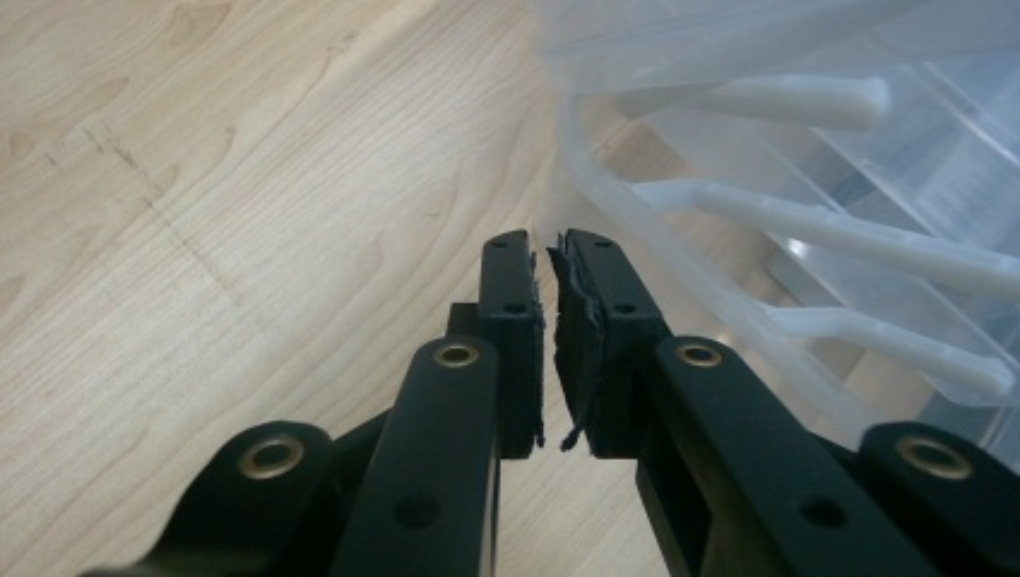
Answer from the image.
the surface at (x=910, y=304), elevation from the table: 0.0 cm.
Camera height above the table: 25.0 cm.
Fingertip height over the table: 14.3 cm.
